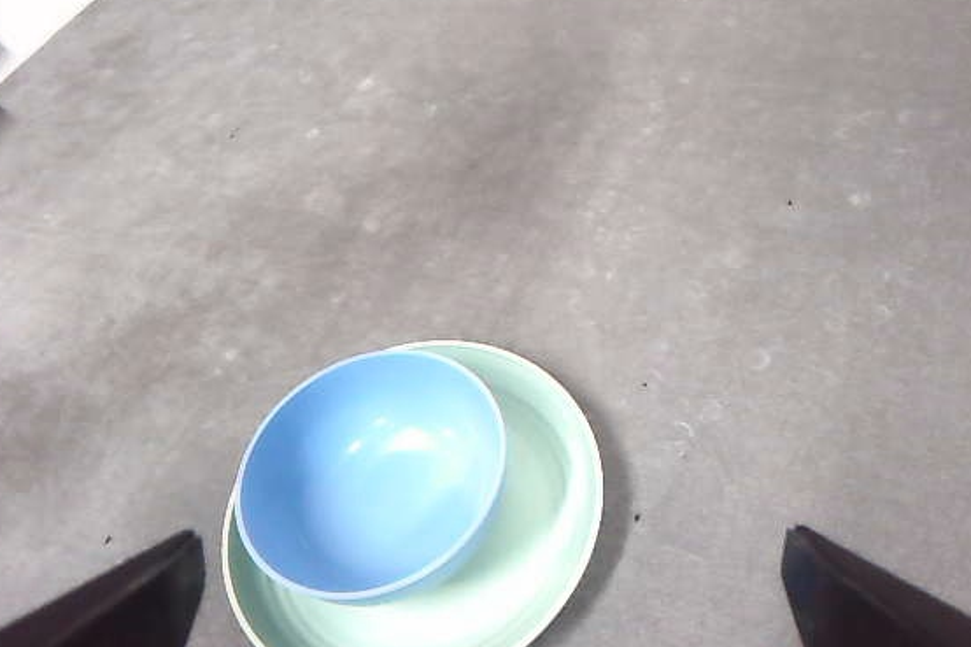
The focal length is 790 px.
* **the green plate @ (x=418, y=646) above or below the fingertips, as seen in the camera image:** below
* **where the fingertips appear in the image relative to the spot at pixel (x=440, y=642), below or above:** above
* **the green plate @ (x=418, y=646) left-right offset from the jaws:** 37 mm left
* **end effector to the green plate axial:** 206 mm
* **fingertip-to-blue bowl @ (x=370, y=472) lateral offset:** 69 mm left
